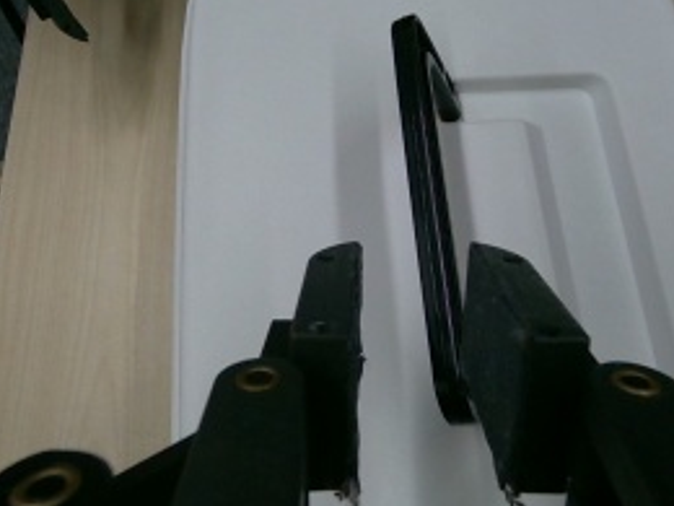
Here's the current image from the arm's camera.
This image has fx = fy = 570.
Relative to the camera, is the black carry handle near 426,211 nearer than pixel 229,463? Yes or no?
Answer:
No
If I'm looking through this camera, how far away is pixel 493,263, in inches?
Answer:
3.6 in
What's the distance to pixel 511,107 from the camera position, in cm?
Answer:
19.6 cm
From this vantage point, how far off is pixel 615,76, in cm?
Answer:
19.4 cm
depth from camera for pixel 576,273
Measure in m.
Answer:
0.175 m
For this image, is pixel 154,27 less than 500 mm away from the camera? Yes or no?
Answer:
Yes
